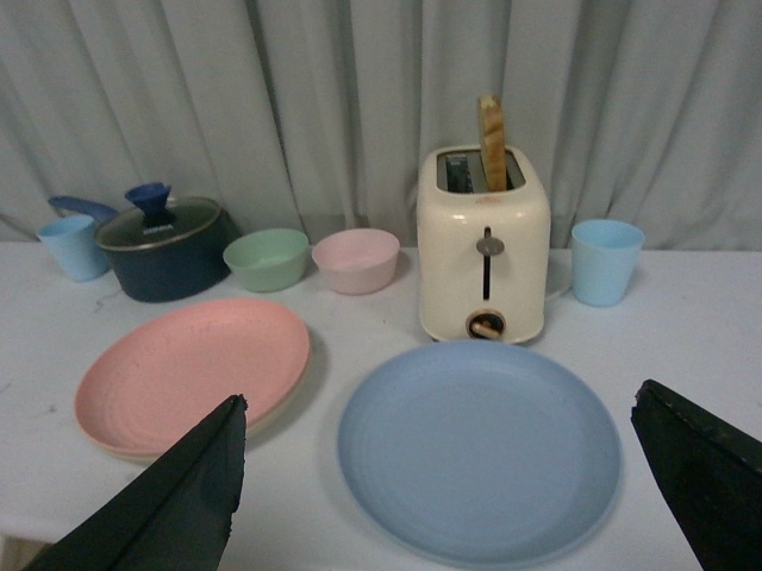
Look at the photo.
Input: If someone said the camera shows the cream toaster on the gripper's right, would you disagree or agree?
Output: agree
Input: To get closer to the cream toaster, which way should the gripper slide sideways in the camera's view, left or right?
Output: right
